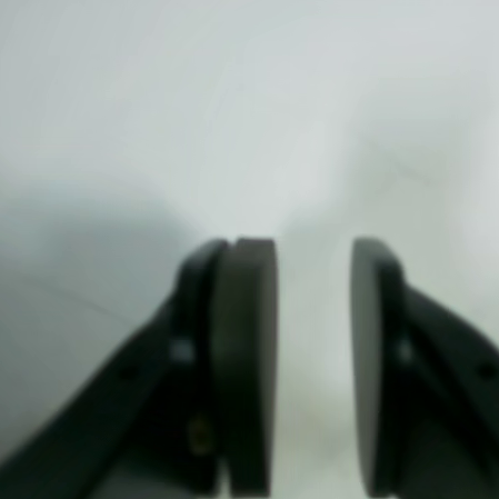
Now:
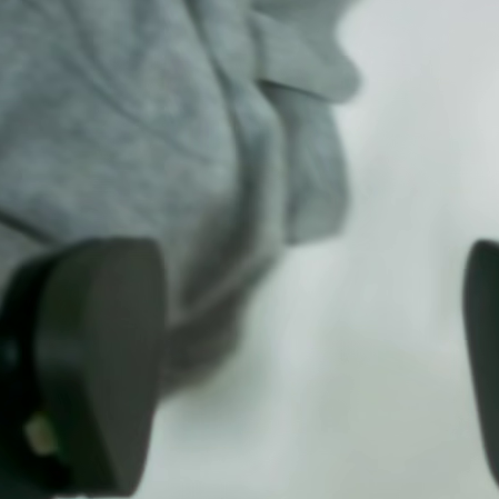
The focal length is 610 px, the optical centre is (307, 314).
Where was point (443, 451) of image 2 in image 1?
out of view
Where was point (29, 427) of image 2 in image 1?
on the gripper
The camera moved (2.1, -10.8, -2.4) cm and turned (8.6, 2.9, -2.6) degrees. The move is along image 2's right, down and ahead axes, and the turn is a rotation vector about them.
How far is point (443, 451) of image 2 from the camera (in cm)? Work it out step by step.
Same point in image 1: out of view, so can't triangulate
Depth: about 23.6 cm
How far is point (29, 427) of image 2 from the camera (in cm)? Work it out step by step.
Same point in image 1: it moves with the camera, so can't triangulate
Depth: about 8.4 cm
